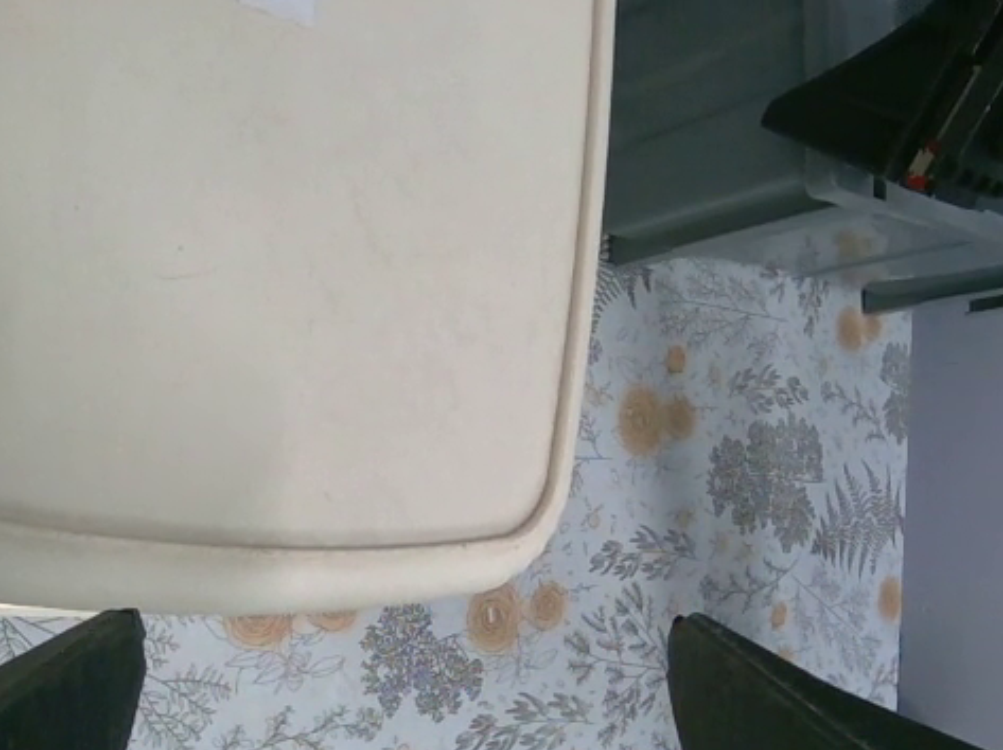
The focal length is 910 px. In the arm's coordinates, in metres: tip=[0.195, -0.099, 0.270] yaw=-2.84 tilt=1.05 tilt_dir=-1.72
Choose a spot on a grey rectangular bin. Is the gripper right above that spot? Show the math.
Grey rectangular bin: pixel (724, 191)
Spot straight below the gripper: (218, 594)
Gap right in the image ≈ 0.329 m
Gap up in the image ≈ 0.194 m
Image right, in the arm's axes = (cos(yaw), sin(yaw)) = (cos(-2.84), sin(-2.84)) = (-0.955, -0.297)
Image up, in the arm's axes = (-sin(yaw), cos(yaw)) = (0.297, -0.955)
Move = gap right × image right + gap up × image up = 0.329 × (-0.955, -0.297) + 0.194 × (0.297, -0.955) = (-0.257, -0.283) m
Target = tip + move = (0.195, -0.099) + (-0.257, -0.283) = (-0.062, -0.382) m
Length of the move = √((-0.257)² + (-0.283)²) = 0.382 m
Lined up (within 0.02 m)? 0.382 ≥ 0.02, so no
